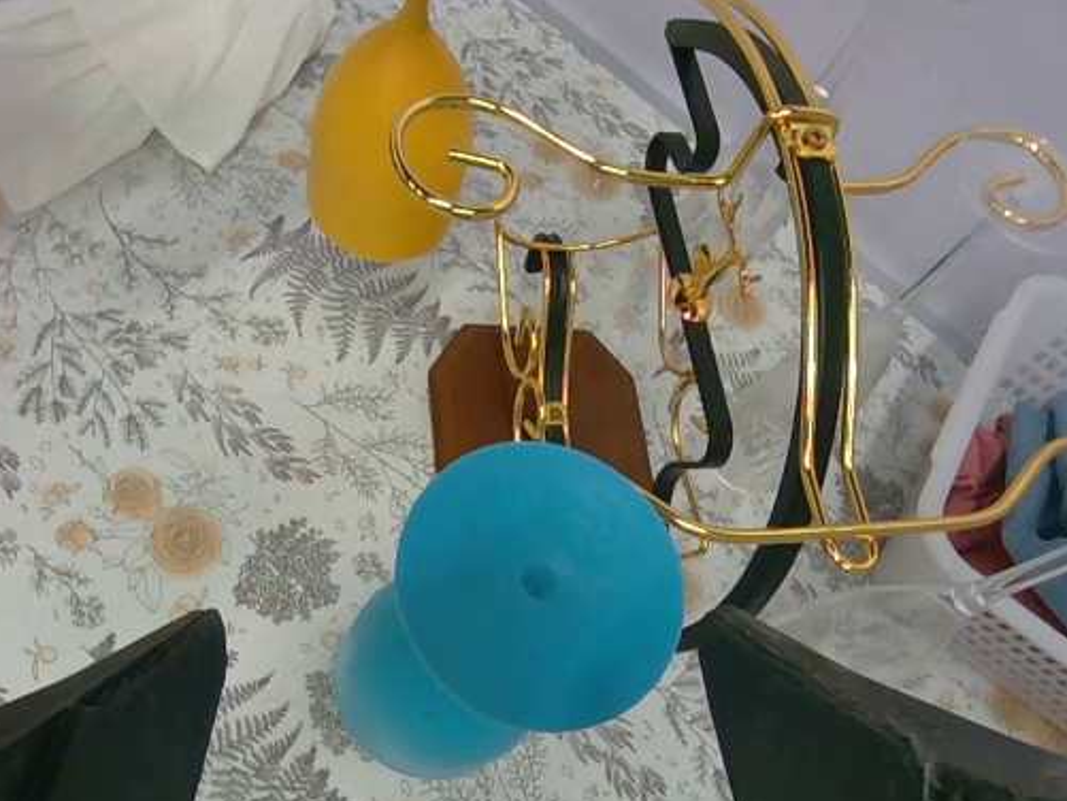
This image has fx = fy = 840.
In reality, the blue goblet is 0.07 m wide.
Out of the white basket and the blue goblet, the one further from the camera is the white basket.
